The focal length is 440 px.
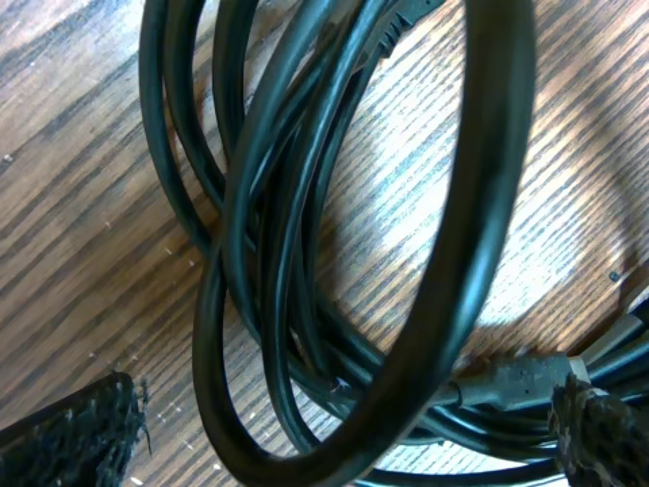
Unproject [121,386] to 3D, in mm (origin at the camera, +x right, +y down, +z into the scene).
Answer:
(-41, 29, 92)

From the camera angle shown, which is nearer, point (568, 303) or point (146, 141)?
point (146, 141)

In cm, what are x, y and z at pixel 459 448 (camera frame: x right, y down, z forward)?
(4.0, 6.1, 12.8)

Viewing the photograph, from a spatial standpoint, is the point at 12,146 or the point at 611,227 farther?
the point at 611,227

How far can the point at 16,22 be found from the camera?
8.8 cm

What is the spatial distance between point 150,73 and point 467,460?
133 millimetres

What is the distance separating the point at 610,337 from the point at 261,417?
100mm

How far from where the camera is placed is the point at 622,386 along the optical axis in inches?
4.28

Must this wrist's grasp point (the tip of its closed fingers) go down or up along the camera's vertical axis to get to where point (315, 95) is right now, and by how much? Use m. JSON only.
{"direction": "up", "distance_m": 0.061}

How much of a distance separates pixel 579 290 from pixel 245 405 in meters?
0.098

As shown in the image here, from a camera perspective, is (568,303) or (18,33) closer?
(18,33)

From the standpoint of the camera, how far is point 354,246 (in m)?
0.109

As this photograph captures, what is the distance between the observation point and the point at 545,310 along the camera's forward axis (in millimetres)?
122

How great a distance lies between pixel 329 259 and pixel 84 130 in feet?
0.195

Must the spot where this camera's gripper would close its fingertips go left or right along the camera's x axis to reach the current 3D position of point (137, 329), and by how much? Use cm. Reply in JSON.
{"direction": "left", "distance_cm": 4.9}

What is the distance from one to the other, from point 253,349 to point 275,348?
0.069 ft

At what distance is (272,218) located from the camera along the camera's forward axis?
0.290 ft

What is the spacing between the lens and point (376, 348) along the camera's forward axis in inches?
4.30

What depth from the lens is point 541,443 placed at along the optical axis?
4.33 inches

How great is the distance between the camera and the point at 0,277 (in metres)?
0.098

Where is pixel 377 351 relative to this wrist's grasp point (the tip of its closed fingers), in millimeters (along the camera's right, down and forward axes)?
(8, -7, 14)

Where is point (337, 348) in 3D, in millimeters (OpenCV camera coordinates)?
(3, 25, 107)

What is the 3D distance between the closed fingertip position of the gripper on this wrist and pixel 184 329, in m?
0.042

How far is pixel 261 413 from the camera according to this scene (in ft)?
0.377

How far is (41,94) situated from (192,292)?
0.167ft
